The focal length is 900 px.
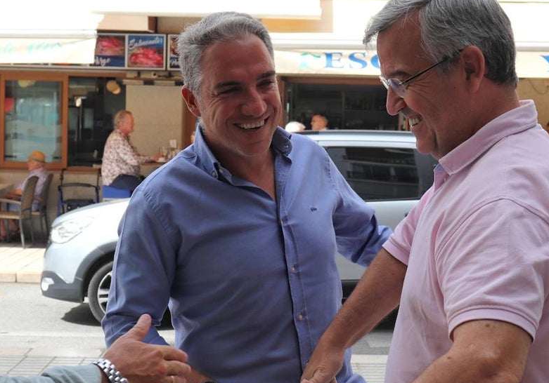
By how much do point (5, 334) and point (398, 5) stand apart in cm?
698

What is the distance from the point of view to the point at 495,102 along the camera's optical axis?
1.80 metres

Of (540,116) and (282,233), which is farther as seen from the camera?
(540,116)

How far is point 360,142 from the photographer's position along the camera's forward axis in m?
8.33

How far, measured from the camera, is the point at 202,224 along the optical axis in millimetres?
2426

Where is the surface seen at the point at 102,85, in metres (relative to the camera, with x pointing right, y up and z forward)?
(-2.76, 1.70, 14.24)

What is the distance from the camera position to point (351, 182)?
8228 mm

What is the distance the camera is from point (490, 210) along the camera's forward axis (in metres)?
1.56

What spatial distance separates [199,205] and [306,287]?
37 centimetres

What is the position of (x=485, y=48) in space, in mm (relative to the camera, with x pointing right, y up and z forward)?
(410, 280, 1756)

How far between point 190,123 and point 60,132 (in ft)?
7.04

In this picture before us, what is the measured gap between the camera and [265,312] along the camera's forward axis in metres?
2.42

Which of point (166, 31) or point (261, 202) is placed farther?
point (166, 31)

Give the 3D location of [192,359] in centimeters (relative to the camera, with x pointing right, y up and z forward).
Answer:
(-22, -46, 244)

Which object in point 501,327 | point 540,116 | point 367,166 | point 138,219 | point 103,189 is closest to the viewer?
point 501,327

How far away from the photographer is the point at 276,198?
101 inches

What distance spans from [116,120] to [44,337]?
491cm

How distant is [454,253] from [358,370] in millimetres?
5070

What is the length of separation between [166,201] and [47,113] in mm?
12521

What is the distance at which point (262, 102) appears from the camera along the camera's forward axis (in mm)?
2481

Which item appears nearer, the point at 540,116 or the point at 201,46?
the point at 201,46

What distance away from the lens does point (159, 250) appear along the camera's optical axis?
240 cm

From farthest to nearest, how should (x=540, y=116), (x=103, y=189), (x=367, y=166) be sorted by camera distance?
1. (x=540, y=116)
2. (x=103, y=189)
3. (x=367, y=166)
